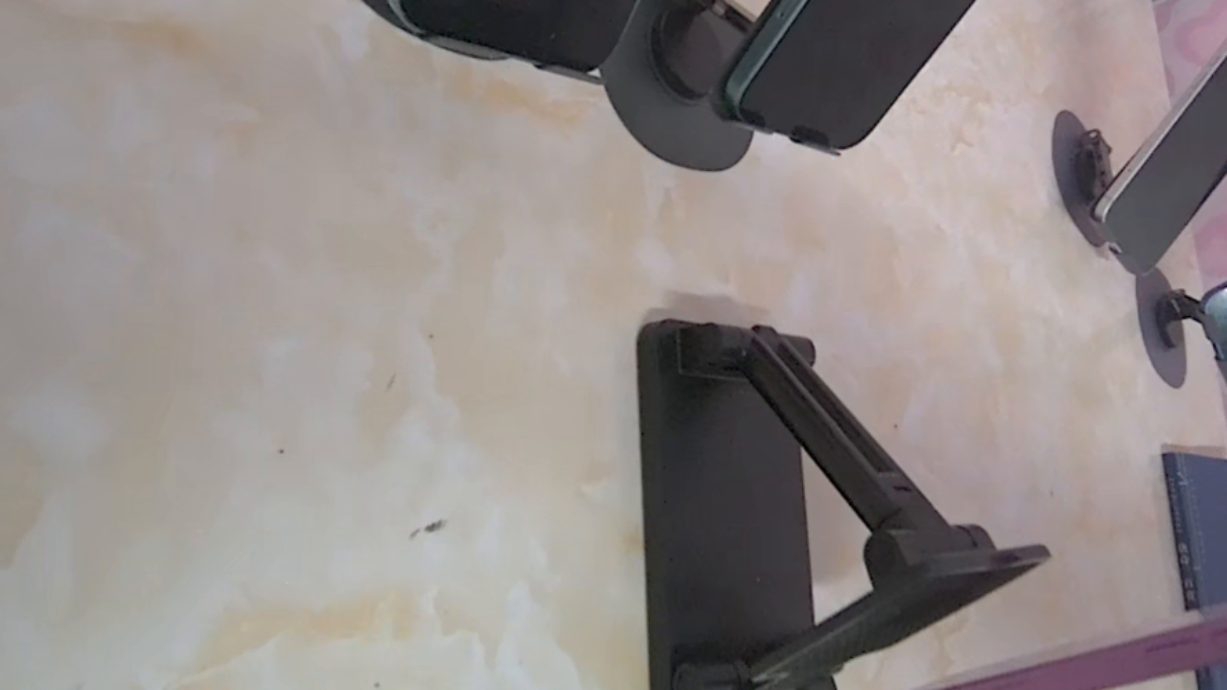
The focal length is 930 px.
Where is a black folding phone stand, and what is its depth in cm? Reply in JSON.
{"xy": [744, 414], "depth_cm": 31.9}
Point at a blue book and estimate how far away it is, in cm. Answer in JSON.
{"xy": [1223, 530], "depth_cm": 62.4}
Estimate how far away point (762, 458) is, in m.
0.322
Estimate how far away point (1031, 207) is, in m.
0.549
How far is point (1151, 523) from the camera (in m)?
0.572
